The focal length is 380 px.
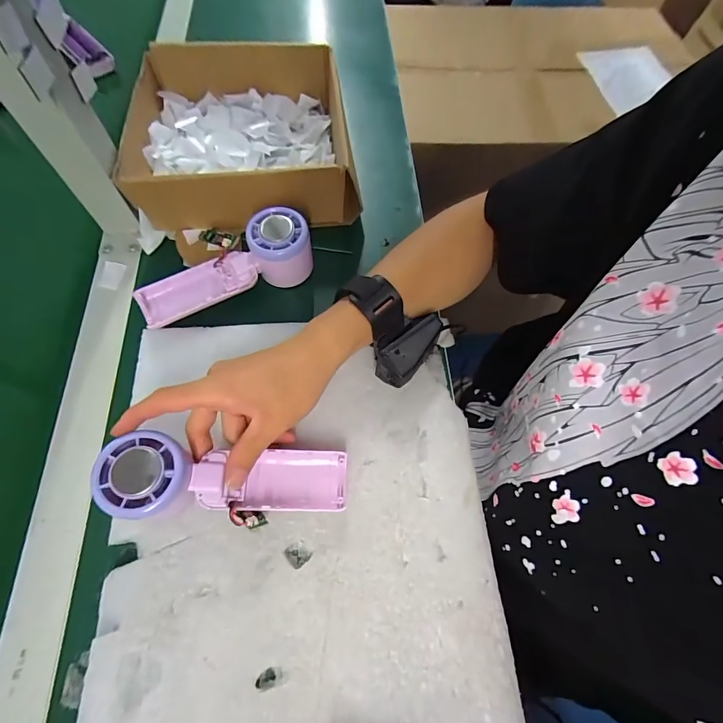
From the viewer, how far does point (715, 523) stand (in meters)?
0.174

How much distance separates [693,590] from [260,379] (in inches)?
10.29

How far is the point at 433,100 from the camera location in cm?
70.4

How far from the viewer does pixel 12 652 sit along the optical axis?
25.6 cm

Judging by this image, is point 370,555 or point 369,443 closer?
point 370,555

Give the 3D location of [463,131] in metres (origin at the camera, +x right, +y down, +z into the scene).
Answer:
(0.205, -0.461, 0.768)

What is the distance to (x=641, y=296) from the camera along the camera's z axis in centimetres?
21.2

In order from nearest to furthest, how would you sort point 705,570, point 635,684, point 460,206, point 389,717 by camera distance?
point 705,570 → point 635,684 → point 389,717 → point 460,206

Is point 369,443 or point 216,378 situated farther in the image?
point 369,443

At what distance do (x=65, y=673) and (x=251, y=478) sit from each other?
171 mm

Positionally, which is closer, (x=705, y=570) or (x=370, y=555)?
(x=705, y=570)

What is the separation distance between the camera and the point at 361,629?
26.6cm

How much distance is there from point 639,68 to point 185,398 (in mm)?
906

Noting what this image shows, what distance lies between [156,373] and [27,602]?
178 millimetres

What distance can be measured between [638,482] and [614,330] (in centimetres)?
8.5

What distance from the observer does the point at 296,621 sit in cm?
26.7

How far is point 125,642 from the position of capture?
0.257 m

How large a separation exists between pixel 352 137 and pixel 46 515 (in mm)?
476

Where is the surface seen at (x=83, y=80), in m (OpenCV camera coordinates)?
(-0.227, -0.229, 0.312)

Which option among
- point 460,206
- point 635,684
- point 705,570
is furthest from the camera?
point 460,206

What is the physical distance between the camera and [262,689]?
9.92 inches

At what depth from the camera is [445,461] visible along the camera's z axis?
31.5 centimetres

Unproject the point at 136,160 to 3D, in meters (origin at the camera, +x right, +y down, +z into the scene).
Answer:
(-0.225, -0.201, 0.382)
